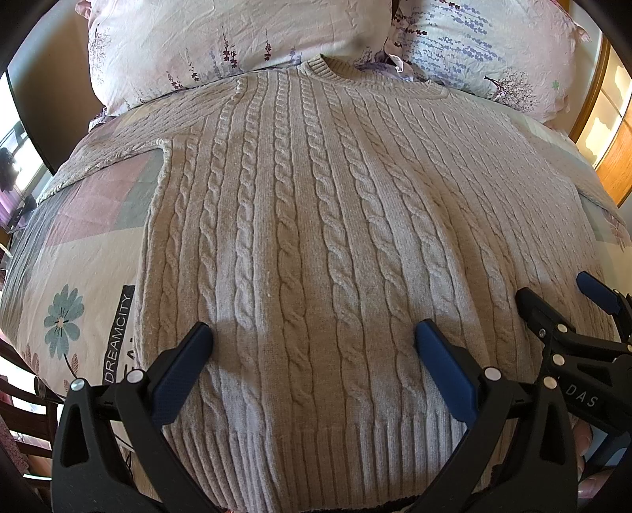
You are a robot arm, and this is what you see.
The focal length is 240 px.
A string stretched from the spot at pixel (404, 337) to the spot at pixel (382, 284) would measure 0.031 m.
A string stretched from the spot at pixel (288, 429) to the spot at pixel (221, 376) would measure 0.041 m.
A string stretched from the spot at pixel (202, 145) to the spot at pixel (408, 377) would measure 0.244 m.
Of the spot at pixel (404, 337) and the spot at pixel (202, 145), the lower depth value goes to the spot at pixel (404, 337).
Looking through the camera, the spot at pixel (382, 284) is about 0.127 m away.
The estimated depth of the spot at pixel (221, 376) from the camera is 0.104 m.
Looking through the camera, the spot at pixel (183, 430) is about 0.087 m away.
